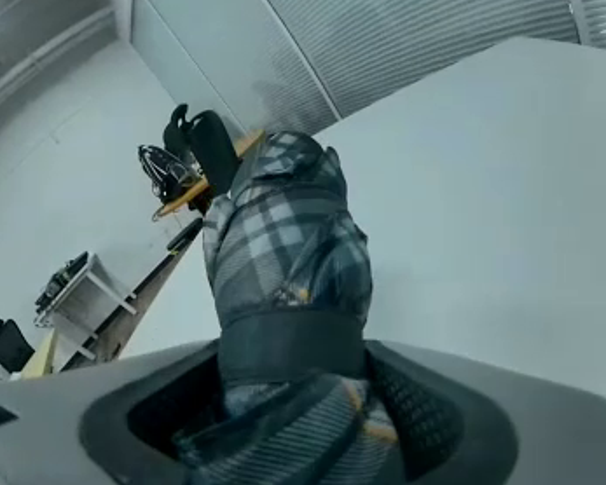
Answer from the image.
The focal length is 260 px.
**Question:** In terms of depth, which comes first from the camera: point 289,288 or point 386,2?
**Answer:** point 289,288

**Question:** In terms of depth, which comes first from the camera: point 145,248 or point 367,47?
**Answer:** point 367,47

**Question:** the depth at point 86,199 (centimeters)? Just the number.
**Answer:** 211

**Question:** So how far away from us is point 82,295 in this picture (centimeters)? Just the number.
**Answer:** 220

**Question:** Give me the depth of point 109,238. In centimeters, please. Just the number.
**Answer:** 229

